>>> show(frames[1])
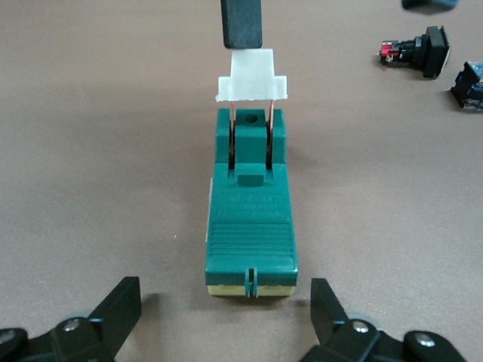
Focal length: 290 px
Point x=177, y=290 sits 0.154m from the camera.
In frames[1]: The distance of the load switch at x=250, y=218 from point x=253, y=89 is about 0.083m.
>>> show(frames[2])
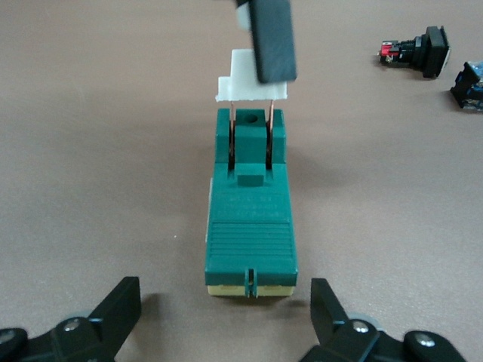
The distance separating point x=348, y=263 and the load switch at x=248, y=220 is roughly 0.065m.
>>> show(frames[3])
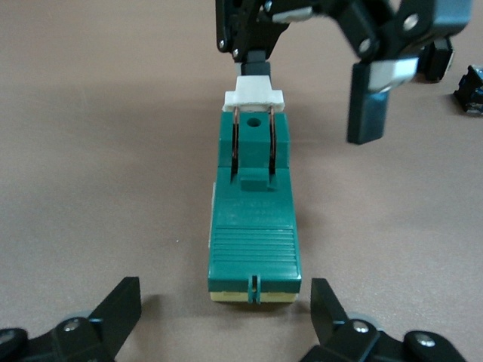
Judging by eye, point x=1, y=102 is 0.266m from the camera.
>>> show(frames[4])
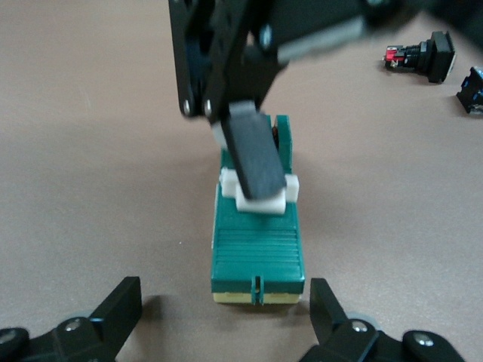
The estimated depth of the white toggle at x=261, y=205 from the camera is 0.145m.
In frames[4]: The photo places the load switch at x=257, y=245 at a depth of 0.140m.
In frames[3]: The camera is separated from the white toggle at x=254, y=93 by 0.187m.
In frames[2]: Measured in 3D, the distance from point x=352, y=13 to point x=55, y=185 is 0.439m.
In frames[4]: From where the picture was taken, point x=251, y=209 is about 0.148m away.
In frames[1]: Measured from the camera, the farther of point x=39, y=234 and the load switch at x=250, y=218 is point x=39, y=234.
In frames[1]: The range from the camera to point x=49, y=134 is 0.237m.
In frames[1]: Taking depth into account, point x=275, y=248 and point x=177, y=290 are 0.059m apart.
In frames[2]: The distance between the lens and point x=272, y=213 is 0.150m.
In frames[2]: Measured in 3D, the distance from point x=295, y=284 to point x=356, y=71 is 0.258m.
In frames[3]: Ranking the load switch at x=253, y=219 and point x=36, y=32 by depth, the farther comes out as point x=36, y=32.
